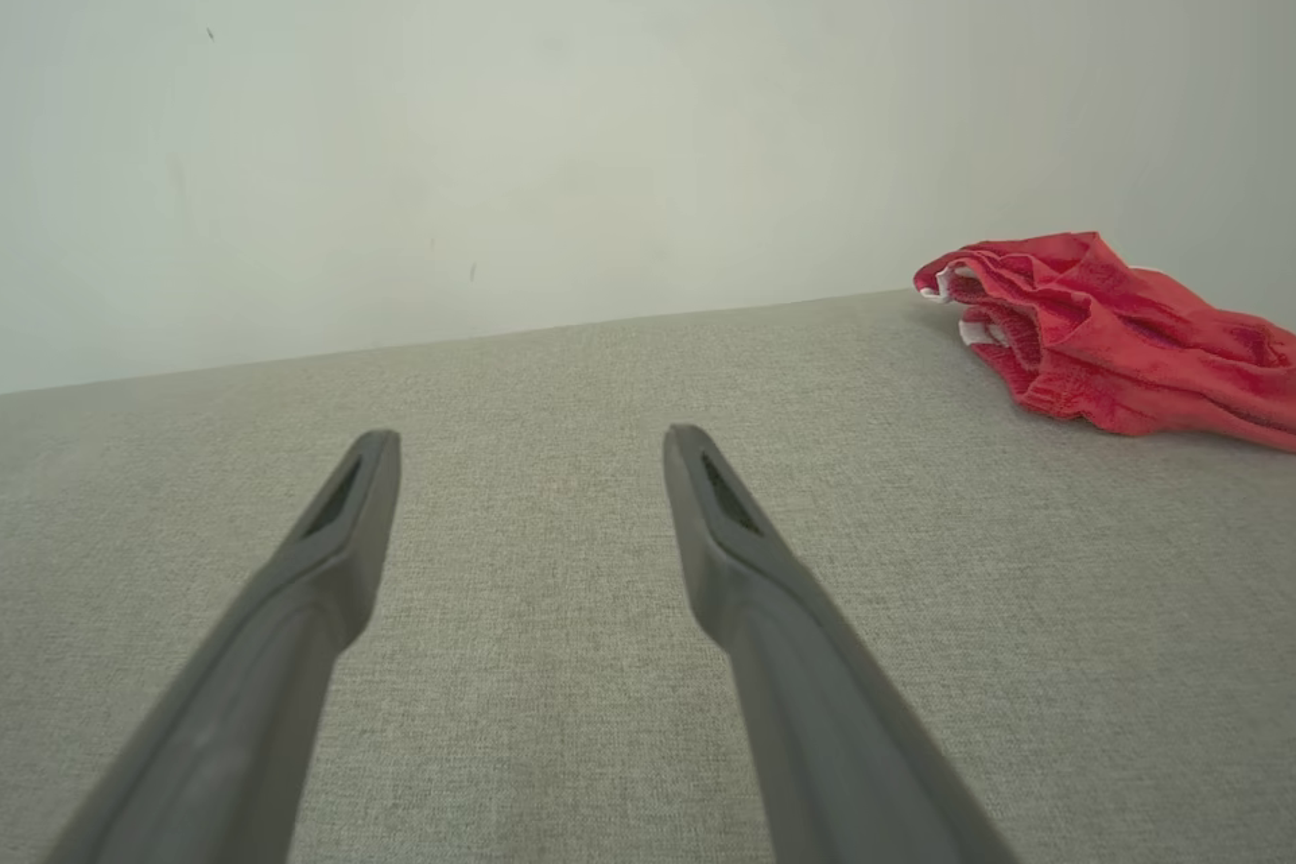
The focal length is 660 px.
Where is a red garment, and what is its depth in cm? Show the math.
Location: (1120, 345)
Opposite edges: (1132, 434), (1201, 299)
Apparent span = √((1201 - 1132)² + (434 - 299)²) = 152 px
True span ≈ 6.4 cm
Distance from the camera = focal length · true span / apparent span = 660 · 6.4 / 152 = 27.8 cm
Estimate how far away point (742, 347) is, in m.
0.397
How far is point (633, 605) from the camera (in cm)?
23.6
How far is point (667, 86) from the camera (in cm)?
55.3
